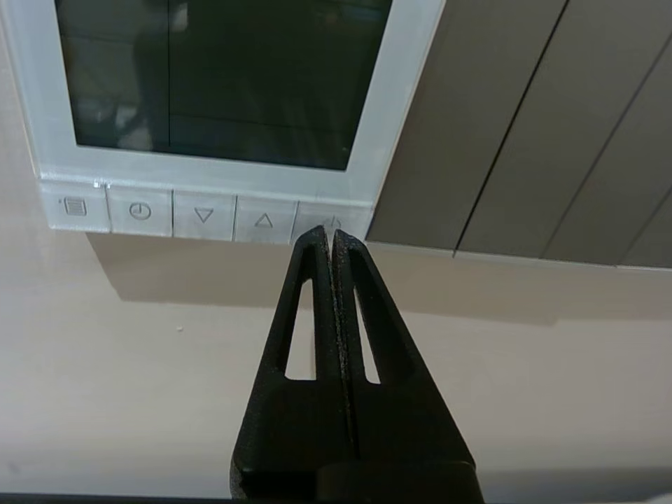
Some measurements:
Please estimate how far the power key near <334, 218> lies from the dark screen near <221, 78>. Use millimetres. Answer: 47 mm
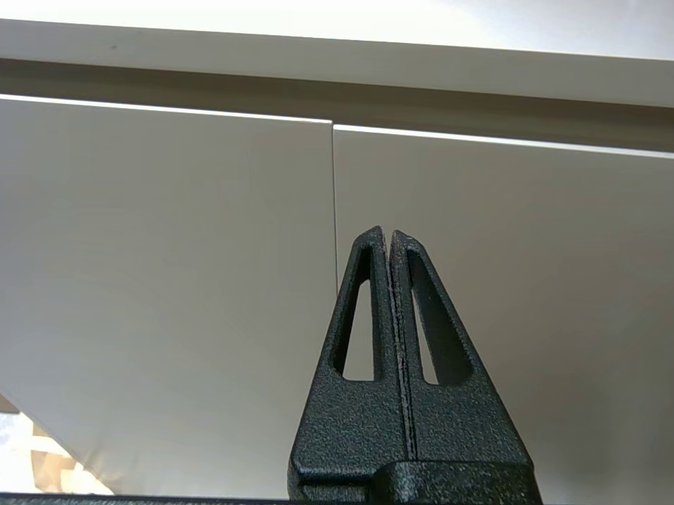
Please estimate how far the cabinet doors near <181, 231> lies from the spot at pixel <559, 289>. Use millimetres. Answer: 283 mm
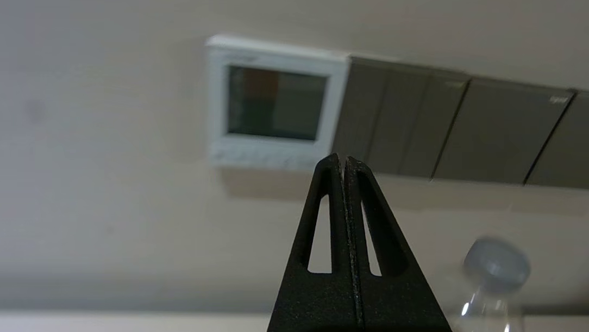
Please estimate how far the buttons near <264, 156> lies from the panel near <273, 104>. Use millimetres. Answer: 40 mm
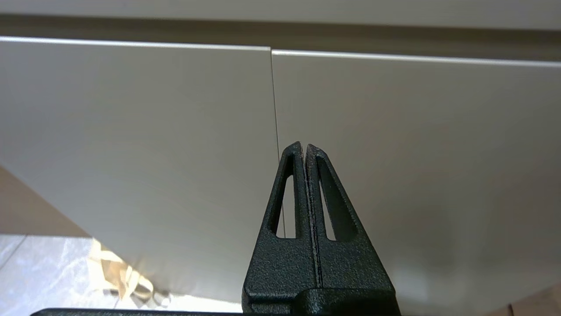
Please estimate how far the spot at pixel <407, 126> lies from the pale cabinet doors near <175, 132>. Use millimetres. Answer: 264 mm
